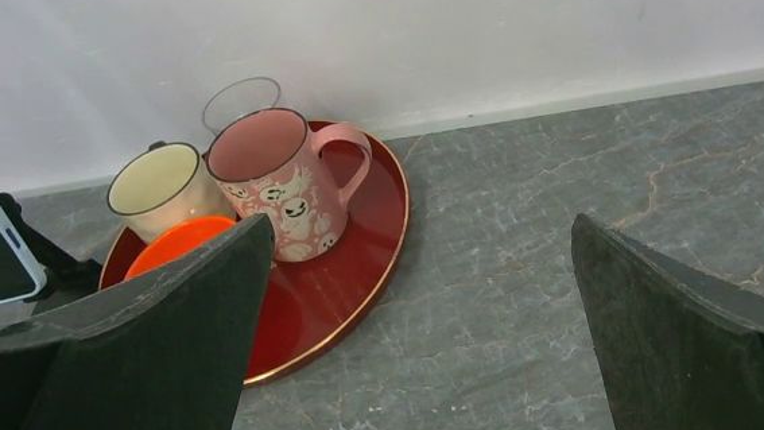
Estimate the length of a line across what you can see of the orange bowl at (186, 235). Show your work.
True size ≈ 8.5 cm
Opposite edges: (128, 269), (220, 216)
Size in pixels = √((220 - 128)² + (269 - 216)²) = 106 px
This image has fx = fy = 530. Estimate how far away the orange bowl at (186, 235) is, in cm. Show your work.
Depth = focal length × true size / size in pixels = 530 × 8.5 / 106 = 42.5 cm
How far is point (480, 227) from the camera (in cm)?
47.4
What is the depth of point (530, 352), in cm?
38.6
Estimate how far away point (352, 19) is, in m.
0.525
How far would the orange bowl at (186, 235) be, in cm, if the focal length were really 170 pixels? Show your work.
Depth = focal length × true size / size in pixels = 170 × 8.5 / 106 = 13.6 cm
